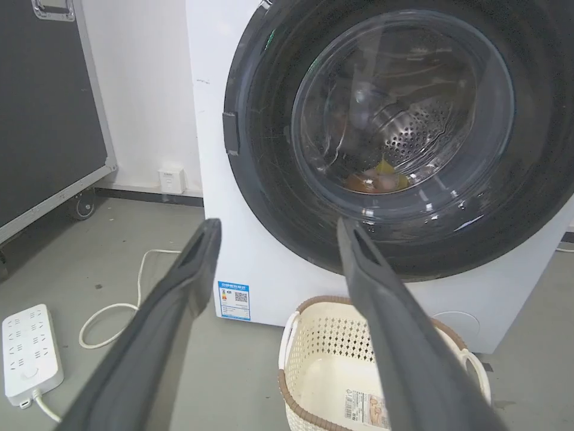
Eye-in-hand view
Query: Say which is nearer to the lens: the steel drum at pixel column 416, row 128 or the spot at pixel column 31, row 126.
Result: steel drum at pixel column 416, row 128
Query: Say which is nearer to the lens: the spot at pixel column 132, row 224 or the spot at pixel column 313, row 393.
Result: spot at pixel column 313, row 393
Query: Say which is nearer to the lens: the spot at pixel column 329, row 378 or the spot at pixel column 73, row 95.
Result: spot at pixel column 329, row 378
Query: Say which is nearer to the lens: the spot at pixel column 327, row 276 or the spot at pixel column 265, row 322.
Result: spot at pixel column 327, row 276
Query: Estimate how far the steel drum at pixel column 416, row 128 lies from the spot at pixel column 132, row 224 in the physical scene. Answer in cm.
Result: 103.1
